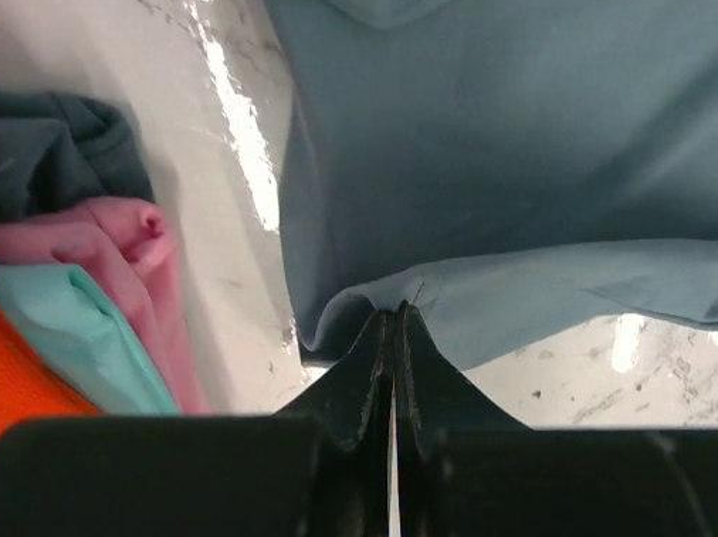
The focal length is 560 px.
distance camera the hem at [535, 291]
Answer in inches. 9.4 in
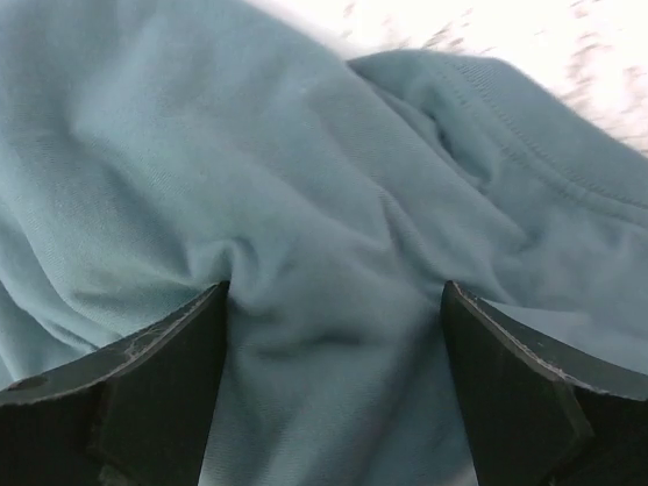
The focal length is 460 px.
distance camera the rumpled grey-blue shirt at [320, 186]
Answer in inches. 6.0 in
